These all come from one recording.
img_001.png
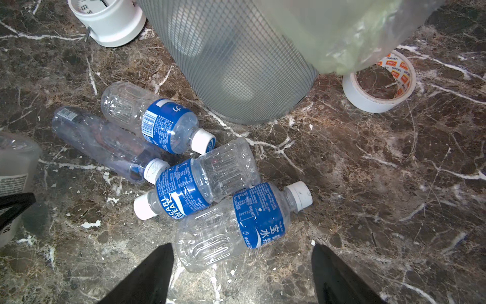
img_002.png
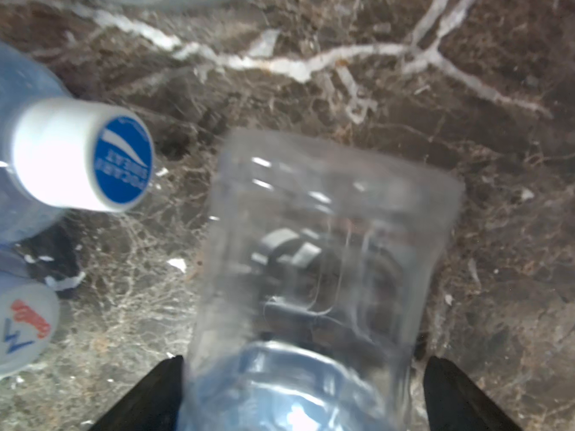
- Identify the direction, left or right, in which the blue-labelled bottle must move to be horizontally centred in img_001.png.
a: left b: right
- b
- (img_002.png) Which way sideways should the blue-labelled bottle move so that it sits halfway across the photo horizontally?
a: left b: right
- b
